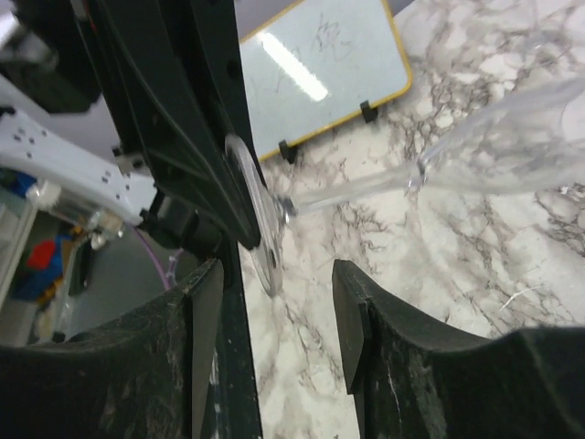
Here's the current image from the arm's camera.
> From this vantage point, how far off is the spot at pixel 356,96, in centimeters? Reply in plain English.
The depth of the spot at pixel 356,96 is 53.6 centimetres.
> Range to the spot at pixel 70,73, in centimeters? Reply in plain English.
From the viewpoint of this photo, the spot at pixel 70,73 is 19.8 centimetres away.
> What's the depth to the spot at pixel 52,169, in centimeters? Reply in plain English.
Measured from the camera, the spot at pixel 52,169 is 44.4 centimetres away.
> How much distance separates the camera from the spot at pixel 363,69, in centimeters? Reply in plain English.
Along the camera's viewing axis, the spot at pixel 363,69 is 52.7 centimetres out.
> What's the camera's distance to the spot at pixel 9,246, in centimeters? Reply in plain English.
The spot at pixel 9,246 is at a depth of 224.1 centimetres.
